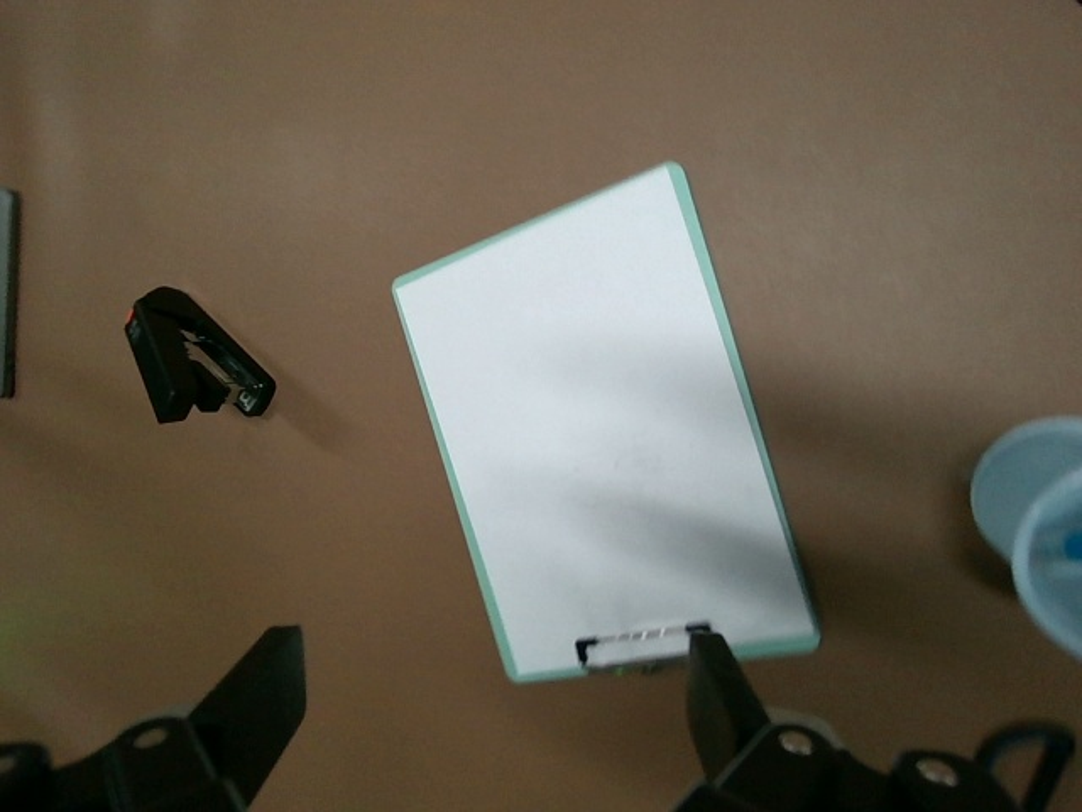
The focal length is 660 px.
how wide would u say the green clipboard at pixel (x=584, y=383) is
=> 219mm
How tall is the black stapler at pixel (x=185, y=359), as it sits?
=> 88mm
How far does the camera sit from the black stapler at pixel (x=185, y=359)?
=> 494mm
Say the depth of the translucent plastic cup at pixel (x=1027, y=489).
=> 283mm
